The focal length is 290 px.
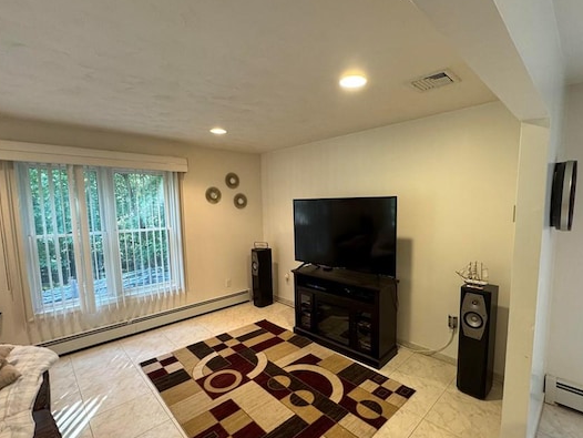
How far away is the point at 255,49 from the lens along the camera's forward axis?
1.50 m

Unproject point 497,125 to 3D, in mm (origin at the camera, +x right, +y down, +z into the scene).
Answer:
(1622, -724, 2254)

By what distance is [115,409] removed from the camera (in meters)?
2.14

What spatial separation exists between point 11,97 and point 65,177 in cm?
94

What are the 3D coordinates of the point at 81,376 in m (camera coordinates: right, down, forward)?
(-1.86, 1.41, 2.59)

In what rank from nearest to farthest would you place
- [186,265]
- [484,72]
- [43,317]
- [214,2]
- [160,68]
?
[484,72], [214,2], [160,68], [43,317], [186,265]

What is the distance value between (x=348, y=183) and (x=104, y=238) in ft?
8.98

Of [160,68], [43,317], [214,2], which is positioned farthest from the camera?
[43,317]

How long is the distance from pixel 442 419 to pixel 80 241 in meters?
3.58

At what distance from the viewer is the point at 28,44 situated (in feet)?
4.82

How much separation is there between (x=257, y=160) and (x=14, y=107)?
2.68 meters

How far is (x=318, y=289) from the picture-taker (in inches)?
121

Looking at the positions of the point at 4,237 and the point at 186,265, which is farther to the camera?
the point at 186,265

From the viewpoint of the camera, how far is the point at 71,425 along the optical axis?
199cm

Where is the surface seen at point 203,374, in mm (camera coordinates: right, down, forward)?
(-773, 1383, 2528)

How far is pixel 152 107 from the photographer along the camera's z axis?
2364mm

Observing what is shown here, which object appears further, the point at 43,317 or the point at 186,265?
the point at 186,265

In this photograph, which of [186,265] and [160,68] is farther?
[186,265]

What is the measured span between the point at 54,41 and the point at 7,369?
5.42 feet

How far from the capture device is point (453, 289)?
8.28 feet

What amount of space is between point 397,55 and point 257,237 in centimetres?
343

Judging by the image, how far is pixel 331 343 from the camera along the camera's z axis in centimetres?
291

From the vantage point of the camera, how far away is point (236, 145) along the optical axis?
152 inches
